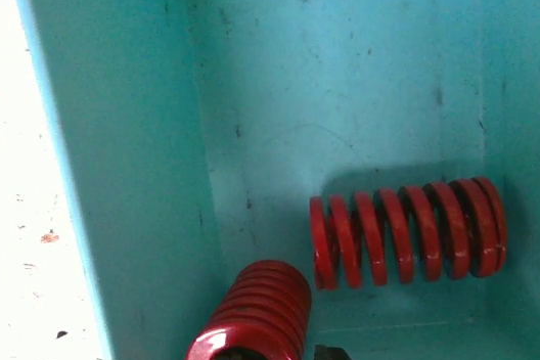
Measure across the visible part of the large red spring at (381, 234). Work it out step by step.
Actual size ≈ 5.1 cm
Edges: (312, 241), (505, 224)
Apparent size = sqrt((505 - 312)^2 + (241 - 224)^2) = 194 px
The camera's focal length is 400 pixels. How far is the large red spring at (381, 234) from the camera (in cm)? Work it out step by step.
Depth = focal length * actual size / apparent size = 400 * 5.1 / 194 = 10.5 cm
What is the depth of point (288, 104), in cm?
13.1
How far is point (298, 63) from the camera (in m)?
0.128
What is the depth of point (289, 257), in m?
0.141
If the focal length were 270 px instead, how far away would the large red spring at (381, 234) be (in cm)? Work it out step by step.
Depth = focal length * actual size / apparent size = 270 * 5.1 / 194 = 7.1 cm
